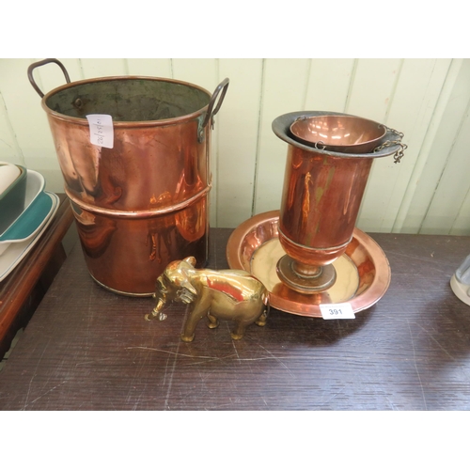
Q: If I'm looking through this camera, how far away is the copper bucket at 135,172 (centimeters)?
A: 76.3
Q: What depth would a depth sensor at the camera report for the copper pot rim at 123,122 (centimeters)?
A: 72.3
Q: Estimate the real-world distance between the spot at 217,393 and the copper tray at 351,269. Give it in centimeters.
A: 36.9
